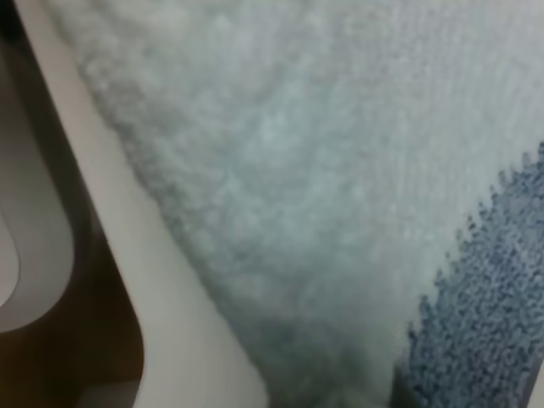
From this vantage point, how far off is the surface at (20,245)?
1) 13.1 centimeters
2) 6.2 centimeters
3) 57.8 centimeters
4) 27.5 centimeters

4

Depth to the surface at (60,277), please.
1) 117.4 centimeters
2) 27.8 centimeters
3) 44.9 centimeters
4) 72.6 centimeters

2

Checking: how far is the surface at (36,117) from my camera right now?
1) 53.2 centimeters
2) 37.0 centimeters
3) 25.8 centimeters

3

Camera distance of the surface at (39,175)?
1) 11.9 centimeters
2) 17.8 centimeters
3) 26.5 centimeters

3

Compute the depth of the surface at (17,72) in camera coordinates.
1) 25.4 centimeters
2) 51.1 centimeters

1

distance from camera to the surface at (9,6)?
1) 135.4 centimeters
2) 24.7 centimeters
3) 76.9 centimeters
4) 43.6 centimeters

2

